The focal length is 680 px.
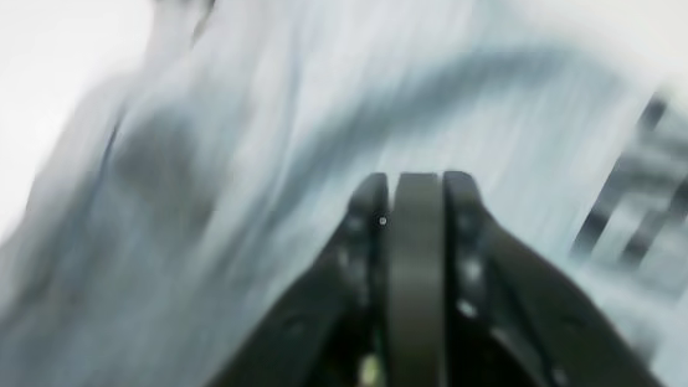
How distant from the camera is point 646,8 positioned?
0.186m

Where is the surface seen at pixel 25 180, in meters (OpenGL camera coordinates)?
(-0.090, 0.003, -0.220)

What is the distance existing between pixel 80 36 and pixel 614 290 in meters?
0.176

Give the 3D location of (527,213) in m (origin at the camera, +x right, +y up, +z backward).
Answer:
(0.051, -0.006, -0.183)

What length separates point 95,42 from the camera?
22.7 cm

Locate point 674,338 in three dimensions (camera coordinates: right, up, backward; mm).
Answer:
(88, -38, -167)

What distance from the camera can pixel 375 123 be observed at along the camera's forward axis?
0.199 m

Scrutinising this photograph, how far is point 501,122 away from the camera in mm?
190

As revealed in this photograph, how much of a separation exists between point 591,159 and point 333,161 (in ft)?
0.239

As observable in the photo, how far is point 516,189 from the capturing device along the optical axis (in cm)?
18.6

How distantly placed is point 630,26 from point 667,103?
2.5cm

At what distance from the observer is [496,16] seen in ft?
0.643

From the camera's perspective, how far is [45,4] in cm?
23.6

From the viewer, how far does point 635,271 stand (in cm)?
17.3

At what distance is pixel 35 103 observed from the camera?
228 millimetres

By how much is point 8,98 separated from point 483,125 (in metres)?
0.144
